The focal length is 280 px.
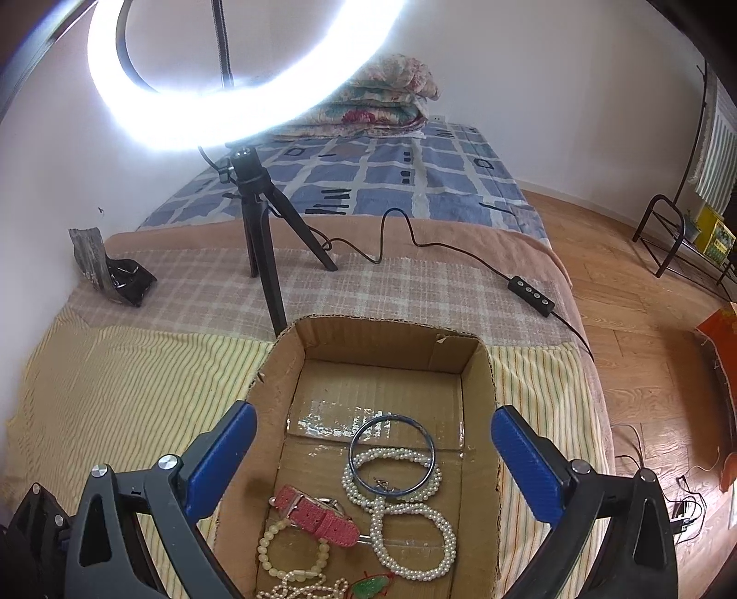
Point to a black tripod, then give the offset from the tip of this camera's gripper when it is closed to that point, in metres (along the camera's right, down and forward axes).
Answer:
[263,240], offset (-0.104, -0.114, 0.120)

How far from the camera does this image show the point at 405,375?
0.863ft

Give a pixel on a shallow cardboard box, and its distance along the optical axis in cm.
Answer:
(281, 364), 23.0 cm

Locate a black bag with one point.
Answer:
(120, 277)

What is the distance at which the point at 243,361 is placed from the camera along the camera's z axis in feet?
0.92

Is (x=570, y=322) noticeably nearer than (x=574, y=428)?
No

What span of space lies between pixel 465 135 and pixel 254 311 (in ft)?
3.63

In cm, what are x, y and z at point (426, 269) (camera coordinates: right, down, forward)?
(7.4, -6.9, 36.8)

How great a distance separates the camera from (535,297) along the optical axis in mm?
321

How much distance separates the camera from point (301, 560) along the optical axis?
0.16 metres

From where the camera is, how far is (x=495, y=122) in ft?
3.50

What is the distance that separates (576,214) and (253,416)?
1714mm

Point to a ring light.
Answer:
(231, 83)

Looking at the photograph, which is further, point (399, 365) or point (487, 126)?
point (487, 126)

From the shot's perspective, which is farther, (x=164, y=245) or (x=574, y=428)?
(x=164, y=245)

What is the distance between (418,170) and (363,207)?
0.817ft

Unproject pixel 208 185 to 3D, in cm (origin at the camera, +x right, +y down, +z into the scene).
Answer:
(-47.5, -39.7, 66.1)

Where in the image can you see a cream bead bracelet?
[290, 551]

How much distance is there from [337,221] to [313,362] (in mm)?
266

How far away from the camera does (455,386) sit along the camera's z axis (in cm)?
25.3

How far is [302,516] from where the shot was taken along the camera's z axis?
0.465 feet

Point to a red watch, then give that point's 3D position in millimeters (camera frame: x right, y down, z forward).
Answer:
[318,512], at (-33, 118, 144)

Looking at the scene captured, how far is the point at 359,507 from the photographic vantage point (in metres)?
0.19
